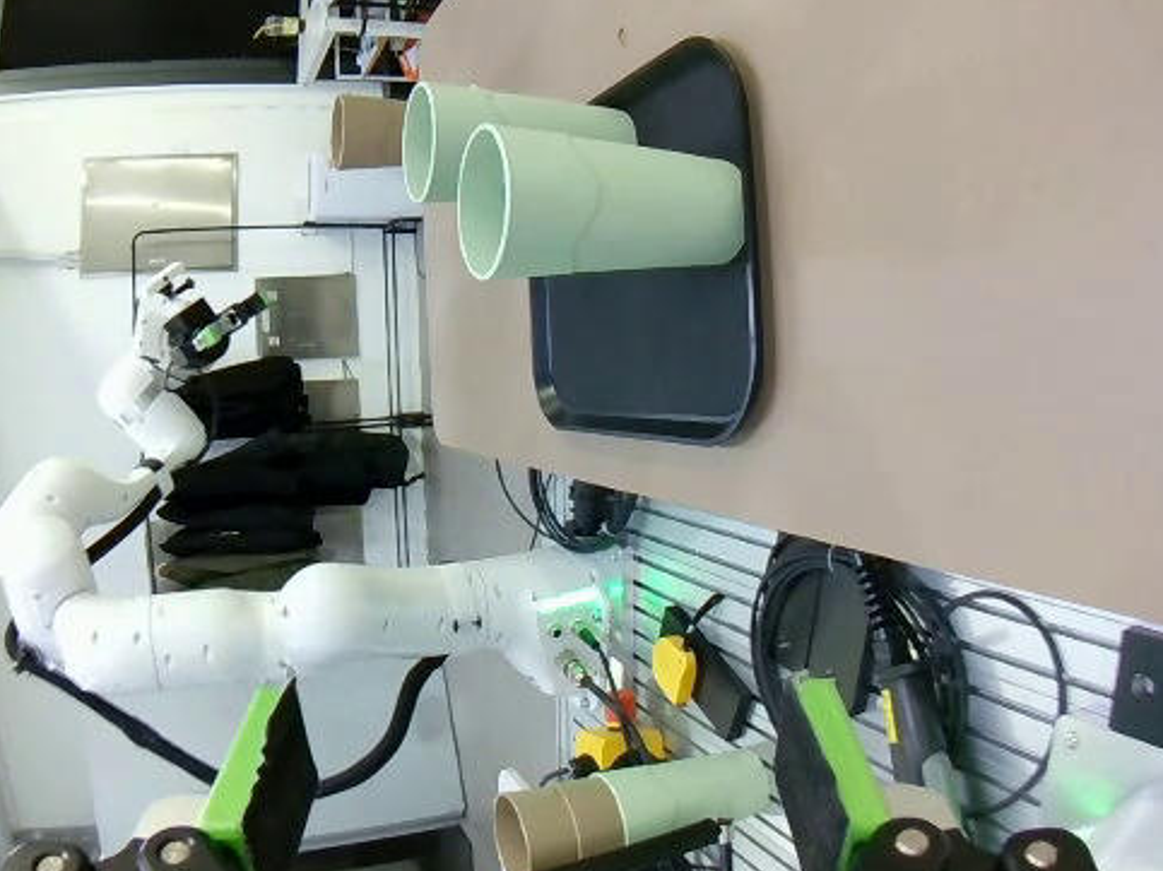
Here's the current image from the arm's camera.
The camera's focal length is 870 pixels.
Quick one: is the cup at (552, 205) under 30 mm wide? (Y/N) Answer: N.
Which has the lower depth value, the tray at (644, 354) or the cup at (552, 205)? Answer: The cup.
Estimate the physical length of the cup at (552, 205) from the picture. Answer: About 17.1 cm.
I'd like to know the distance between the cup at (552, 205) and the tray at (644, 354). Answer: About 21.5 cm.
